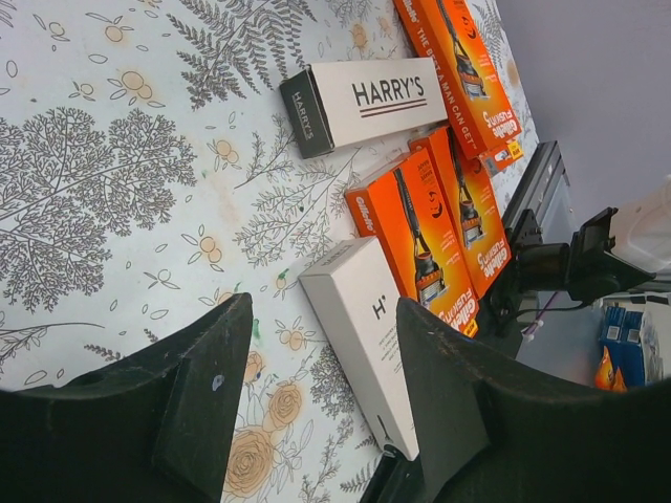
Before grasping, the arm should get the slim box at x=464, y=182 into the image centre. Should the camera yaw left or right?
right

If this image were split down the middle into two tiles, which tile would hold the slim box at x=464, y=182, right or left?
right

